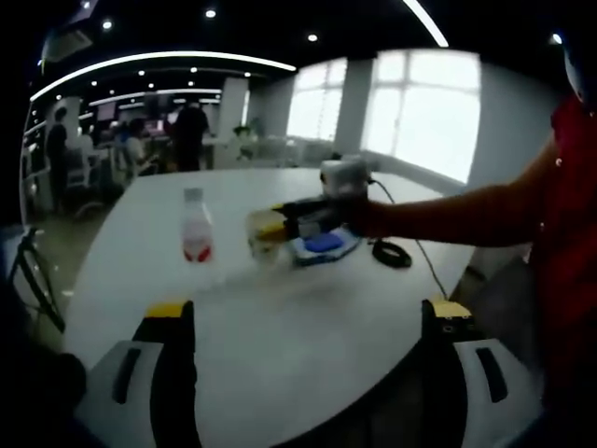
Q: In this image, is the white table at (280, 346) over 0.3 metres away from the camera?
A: No
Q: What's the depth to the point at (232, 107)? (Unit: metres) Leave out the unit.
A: 4.88
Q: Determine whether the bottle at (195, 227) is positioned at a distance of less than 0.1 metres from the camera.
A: No
